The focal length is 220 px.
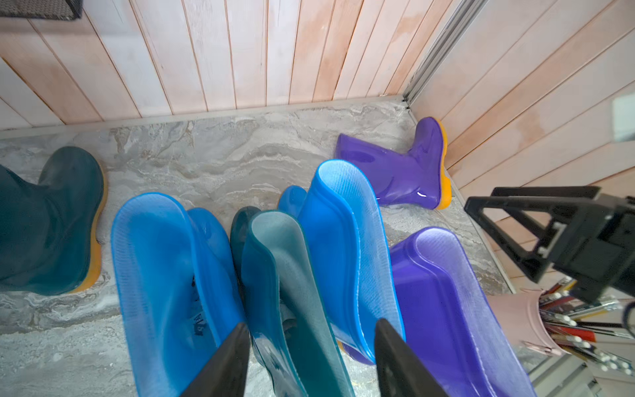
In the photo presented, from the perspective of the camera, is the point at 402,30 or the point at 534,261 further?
the point at 402,30

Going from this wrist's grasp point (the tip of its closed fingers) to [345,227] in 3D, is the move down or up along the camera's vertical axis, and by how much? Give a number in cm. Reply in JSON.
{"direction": "up", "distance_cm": 2.9}

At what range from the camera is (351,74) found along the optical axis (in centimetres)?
60.8

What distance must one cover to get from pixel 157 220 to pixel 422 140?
588mm

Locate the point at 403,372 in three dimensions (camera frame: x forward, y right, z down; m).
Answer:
(0.066, 0.027, 0.047)

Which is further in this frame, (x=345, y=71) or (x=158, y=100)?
(x=345, y=71)

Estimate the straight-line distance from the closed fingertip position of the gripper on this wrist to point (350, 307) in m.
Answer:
0.088

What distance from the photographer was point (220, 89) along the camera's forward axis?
50.8 centimetres

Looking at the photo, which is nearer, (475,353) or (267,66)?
(475,353)

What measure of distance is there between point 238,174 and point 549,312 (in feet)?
1.999

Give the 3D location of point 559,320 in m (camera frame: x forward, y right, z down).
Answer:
(0.355, 0.398, 0.176)

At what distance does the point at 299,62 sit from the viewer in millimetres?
523

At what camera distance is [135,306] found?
0.142 metres

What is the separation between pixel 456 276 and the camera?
20.0 centimetres

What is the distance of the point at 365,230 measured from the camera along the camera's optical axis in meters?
0.194

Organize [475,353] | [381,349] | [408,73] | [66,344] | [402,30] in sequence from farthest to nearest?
[408,73]
[402,30]
[66,344]
[475,353]
[381,349]

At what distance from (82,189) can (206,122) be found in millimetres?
247

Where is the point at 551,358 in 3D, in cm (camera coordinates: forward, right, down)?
(47.6, 51.6, 31.1)

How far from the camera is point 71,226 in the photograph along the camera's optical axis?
331mm

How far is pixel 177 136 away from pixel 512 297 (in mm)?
747

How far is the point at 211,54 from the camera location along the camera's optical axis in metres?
0.443

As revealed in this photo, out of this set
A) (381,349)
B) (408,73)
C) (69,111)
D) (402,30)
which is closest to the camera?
(381,349)

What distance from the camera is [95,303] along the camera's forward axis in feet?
1.125

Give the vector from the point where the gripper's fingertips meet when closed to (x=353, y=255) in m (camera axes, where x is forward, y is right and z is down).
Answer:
(0.094, 0.035, -0.008)

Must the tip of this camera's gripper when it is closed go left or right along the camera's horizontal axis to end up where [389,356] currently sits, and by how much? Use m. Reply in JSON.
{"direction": "right", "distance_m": 0.026}

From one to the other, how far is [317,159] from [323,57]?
23.0cm

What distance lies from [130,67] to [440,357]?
61.8 centimetres
